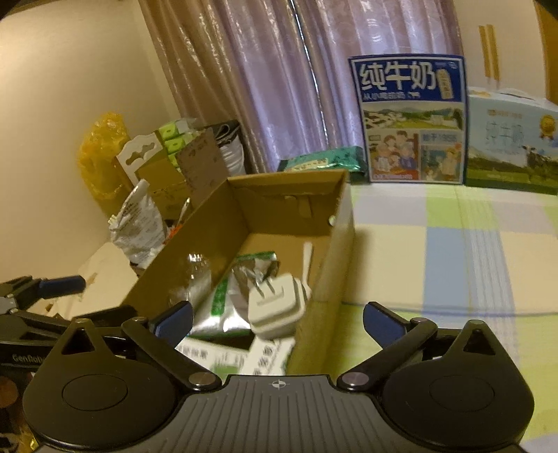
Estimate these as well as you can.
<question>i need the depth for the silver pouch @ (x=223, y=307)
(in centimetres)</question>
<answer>31.1 centimetres</answer>
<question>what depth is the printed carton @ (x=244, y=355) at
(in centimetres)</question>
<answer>27.3 centimetres</answer>
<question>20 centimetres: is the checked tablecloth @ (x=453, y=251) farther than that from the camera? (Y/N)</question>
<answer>Y</answer>
